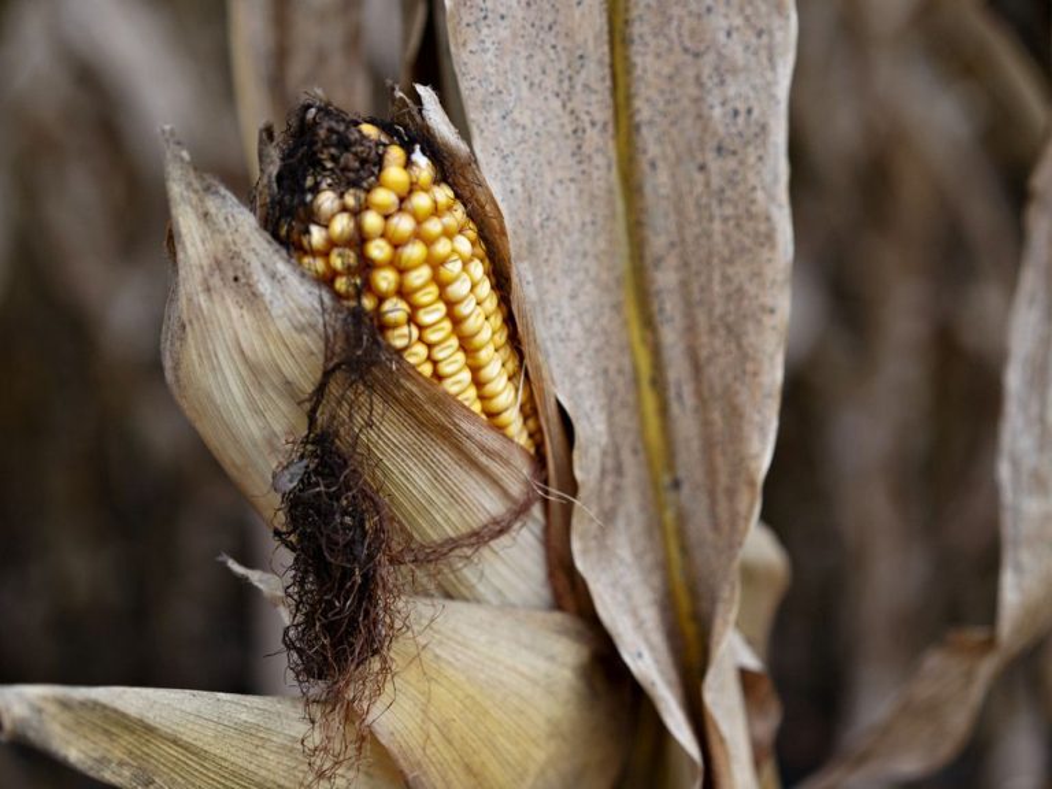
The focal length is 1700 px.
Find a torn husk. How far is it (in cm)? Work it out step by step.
Pixel: (278, 376)
Edges: (167, 182), (549, 597)
Apparent span = √((549 - 167)² + (597 - 182)²) = 564 px
Physical span ≈ 13.0 cm
Depth = focal length × physical span / apparent span = 1700 × 13.0 / 564 = 39.2 cm
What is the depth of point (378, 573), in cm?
38.9
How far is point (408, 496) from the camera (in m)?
0.403
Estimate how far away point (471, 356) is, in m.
0.398
